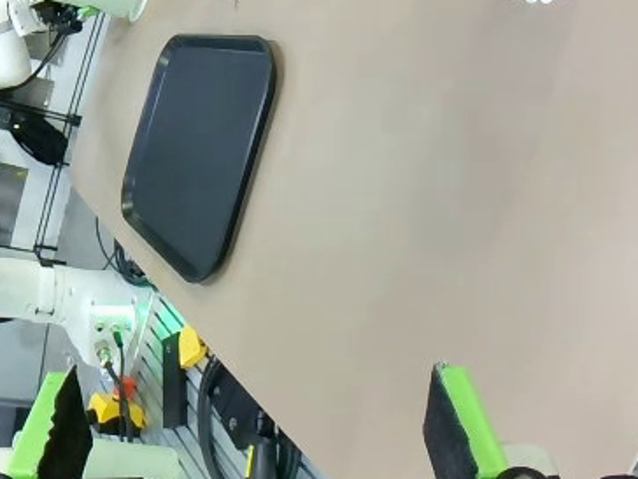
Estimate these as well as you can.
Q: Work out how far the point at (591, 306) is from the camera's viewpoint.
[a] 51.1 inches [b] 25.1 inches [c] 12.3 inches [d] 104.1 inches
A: [c]
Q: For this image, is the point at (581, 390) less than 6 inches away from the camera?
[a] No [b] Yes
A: [a]
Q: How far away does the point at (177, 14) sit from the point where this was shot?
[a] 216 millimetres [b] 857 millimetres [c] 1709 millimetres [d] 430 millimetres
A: [b]
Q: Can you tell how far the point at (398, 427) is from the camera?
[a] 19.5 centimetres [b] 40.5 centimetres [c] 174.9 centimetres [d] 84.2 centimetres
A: [b]
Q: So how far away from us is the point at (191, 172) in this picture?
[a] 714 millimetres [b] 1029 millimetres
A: [a]
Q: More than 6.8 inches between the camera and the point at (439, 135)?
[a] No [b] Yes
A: [b]
